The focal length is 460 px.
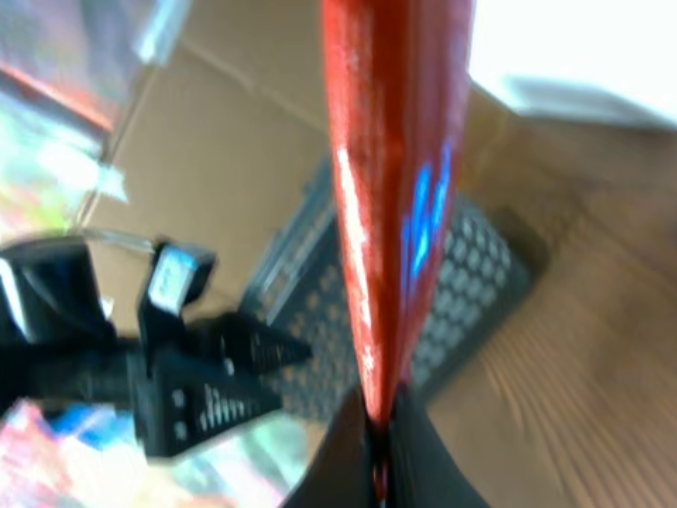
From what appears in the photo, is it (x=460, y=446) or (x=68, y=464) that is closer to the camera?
(x=460, y=446)

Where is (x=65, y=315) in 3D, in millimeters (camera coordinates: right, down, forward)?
(-194, 44, 339)

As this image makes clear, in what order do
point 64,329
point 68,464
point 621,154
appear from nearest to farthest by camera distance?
point 64,329 → point 621,154 → point 68,464

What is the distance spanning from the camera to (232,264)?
3.026 feet

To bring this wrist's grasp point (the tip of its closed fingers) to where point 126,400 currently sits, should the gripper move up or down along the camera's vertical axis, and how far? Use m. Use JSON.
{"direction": "down", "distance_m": 0.070}

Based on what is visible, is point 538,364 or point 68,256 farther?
point 538,364

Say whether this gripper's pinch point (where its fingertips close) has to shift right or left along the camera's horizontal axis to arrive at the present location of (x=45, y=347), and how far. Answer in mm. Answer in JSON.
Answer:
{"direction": "left", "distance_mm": 220}

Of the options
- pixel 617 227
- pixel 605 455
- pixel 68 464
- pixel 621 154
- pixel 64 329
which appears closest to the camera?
pixel 64 329

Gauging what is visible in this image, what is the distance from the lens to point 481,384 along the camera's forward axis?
567 mm

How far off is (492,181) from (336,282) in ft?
1.387

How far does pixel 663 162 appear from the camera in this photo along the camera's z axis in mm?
462

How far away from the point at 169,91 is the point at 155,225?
0.248 metres

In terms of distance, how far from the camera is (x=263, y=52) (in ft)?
2.618

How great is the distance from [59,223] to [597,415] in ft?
3.044

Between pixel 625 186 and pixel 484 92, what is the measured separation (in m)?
0.426

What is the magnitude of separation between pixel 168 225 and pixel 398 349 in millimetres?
880

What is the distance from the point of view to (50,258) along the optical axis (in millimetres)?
334

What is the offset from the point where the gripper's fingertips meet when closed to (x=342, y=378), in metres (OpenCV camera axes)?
(0.000, 0.129, 0.505)

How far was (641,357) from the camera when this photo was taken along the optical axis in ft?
1.264

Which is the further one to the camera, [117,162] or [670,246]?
[117,162]

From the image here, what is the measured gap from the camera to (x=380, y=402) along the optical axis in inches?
3.11

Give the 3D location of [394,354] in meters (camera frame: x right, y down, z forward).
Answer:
(0.010, 0.018, 0.081)

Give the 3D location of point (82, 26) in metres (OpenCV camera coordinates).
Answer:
(-0.420, -0.376, 0.776)

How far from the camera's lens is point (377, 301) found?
82mm

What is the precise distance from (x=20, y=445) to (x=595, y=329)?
1.229m

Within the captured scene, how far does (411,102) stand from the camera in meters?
0.077

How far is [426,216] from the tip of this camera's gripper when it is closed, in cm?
4.4
